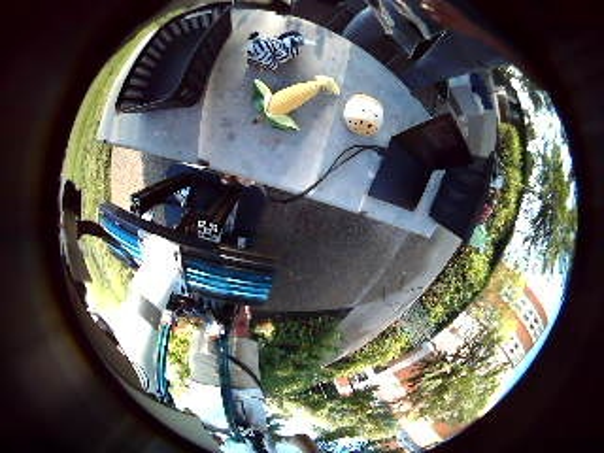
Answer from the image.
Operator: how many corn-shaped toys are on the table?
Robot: one
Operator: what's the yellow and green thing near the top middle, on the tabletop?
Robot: a toy ear of corn
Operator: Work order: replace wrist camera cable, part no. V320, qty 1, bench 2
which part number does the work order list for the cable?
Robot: V320
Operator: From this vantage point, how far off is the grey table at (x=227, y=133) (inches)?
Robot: 13
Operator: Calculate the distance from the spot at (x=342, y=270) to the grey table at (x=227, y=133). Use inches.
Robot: 59
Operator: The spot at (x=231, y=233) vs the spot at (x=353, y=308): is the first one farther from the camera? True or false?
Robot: false
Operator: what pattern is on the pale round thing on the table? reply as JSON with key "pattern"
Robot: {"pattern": "dark spots"}
